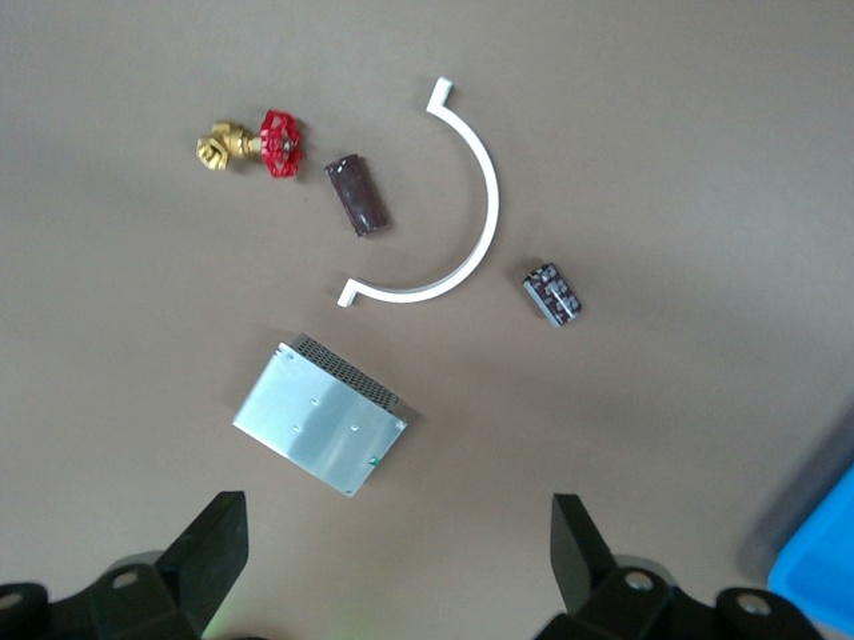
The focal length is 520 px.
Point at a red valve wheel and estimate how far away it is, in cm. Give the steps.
Pixel: (280, 134)
Edges: (279, 110), (284, 177)
Span in pixels = √((284 − 279)² + (177 − 110)²) = 67 px
True span ≈ 4.9 cm
Depth = focal length × true span ÷ span in pixels = 520 × 4.9 ÷ 67 = 38.0 cm
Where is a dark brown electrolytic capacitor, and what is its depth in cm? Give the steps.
Pixel: (348, 174)
Edges: (339, 159), (375, 229)
Span in pixels = √((375 − 339)² + (229 − 159)²) = 79 px
True span ≈ 6.1 cm
Depth = focal length × true span ÷ span in pixels = 520 × 6.1 ÷ 79 = 40.2 cm
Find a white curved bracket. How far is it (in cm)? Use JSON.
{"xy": [437, 107], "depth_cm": 39.2}
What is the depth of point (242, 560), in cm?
14.8
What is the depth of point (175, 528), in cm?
55.7
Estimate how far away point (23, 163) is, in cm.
45.0
